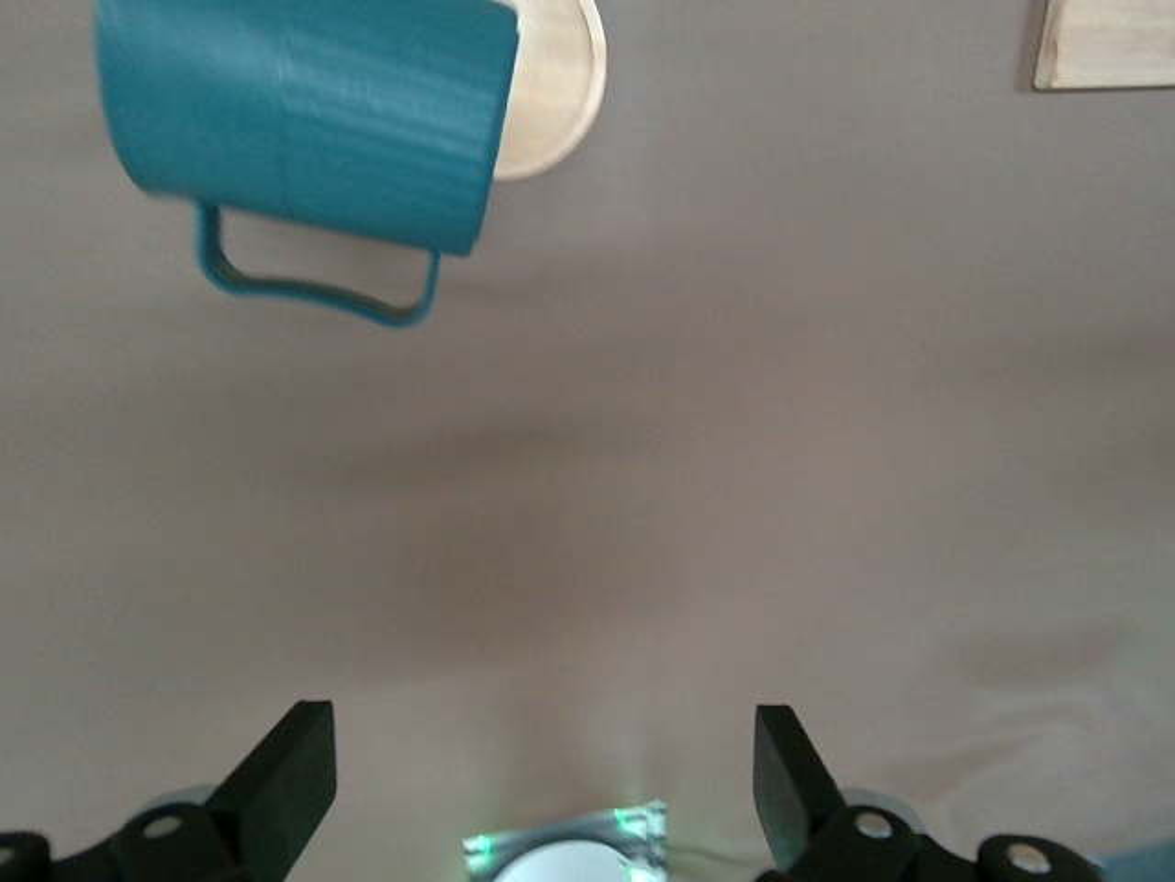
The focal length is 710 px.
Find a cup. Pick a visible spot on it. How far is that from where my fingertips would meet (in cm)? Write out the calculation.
Where the fingertips would meet: at (548, 717), depth ≈ 16.4 cm
Cup: at (305, 111), depth ≈ 26.1 cm
Forward = object depth - fingertip depth = 26.1 - 16.4 = 9.7 cm
Right of the fingertips ≈ -9.6 cm
Down from the fingertips ≈ -18.7 cm
Distance = sqrt(forward^2 + right^2 + down^2) = sqrt(9.7^2 + (-9.6)^2 + (-18.7)^2) = 23.2 cm
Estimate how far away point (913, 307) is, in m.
0.548
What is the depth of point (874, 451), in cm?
59.2
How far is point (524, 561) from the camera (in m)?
0.566
